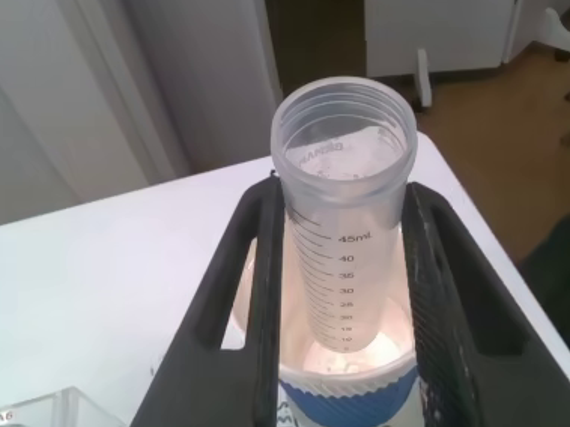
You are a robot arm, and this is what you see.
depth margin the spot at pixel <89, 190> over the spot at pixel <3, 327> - 94cm.
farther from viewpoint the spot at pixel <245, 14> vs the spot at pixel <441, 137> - The spot at pixel <441, 137>.
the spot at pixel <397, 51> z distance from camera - 140cm.
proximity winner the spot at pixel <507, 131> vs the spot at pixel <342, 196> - The spot at pixel <342, 196>.
